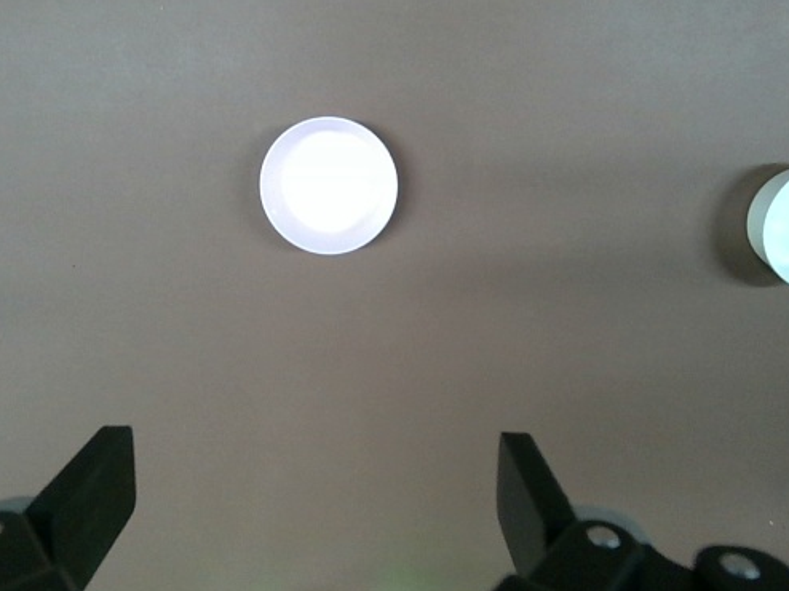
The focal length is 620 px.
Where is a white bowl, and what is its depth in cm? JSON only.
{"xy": [328, 178], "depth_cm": 57.2}
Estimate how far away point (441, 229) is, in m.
0.582
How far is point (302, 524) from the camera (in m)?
0.640
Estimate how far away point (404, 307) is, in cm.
59.6
